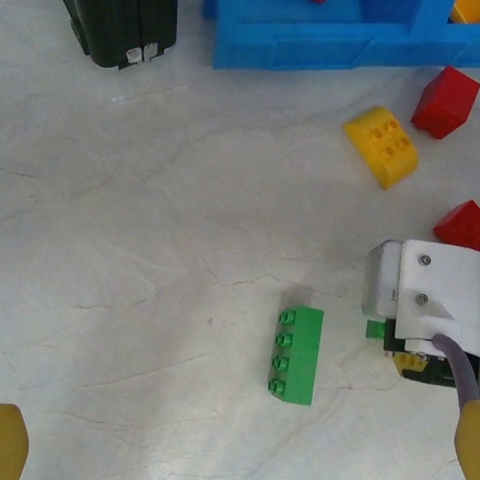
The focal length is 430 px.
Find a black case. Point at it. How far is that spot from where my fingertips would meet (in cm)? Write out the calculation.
Where the fingertips would meet: at (240, 426), depth ≈ 9.3 cm
Black case: at (123, 33), depth ≈ 27.8 cm
Ahead = object depth - fingertip depth = 27.8 - 9.3 = 18.5 cm
Right of the fingertips ≈ -7.5 cm
Down from the fingertips ≈ -18.5 cm
Distance = √(ahead² + right² + down²) = √(18.5² + (-7.5)² + (-18.5)²) = 27.2 cm
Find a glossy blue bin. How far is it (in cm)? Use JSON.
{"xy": [260, 33], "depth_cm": 29.2}
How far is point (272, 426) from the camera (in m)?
0.304
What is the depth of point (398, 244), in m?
0.217
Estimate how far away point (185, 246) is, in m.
0.315
